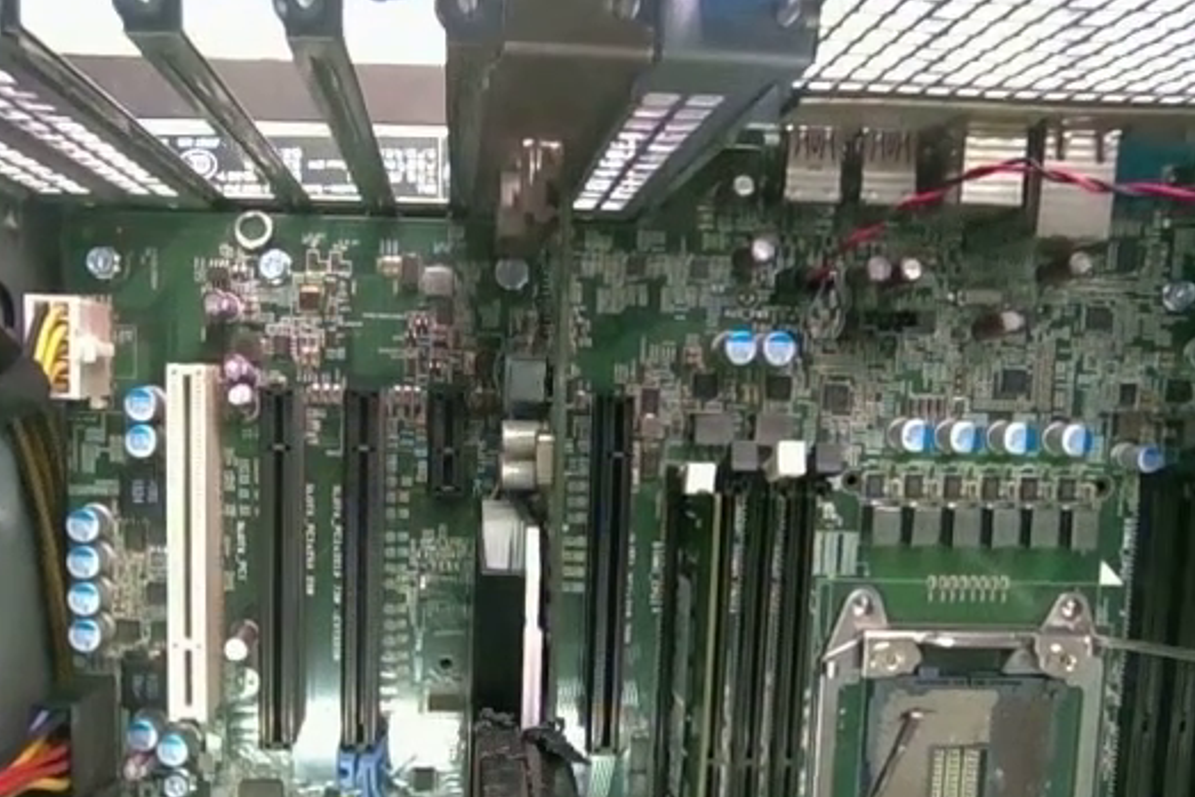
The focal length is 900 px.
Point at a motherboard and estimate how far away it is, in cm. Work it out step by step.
Pixel: (819, 476)
Edge pixels: (72, 545), (1129, 576)
Size in pixels = √((1129 − 72)² + (576 − 545)²) = 1057 px
Real size ≈ 27.0 cm
Distance from the camera = focal length × real size / size in pixels = 900 × 27.0 / 1057 = 23.0 cm
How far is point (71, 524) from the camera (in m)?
0.217
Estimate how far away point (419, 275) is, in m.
0.222
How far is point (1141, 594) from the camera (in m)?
0.233
